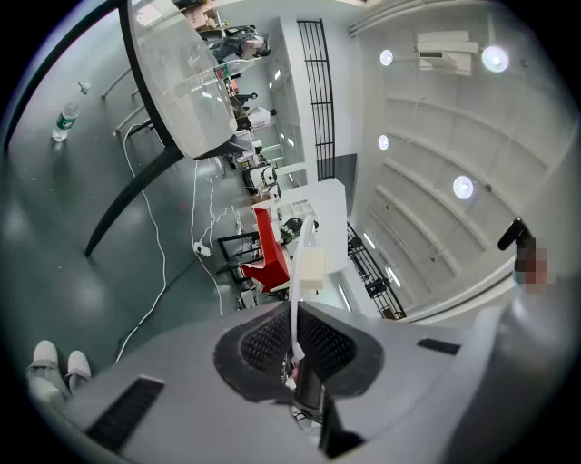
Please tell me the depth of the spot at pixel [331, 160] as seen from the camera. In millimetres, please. The depth is 5520 millimetres.
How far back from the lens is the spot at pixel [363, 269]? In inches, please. About 194.9 inches.
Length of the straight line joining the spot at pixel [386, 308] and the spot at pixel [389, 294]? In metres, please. Approximately 0.676 metres.
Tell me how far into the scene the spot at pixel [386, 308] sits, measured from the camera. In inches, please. Roughly 152.8 inches from the viewpoint.
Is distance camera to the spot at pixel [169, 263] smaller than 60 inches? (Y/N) Y
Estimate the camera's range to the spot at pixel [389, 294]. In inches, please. Depth: 169.9 inches.
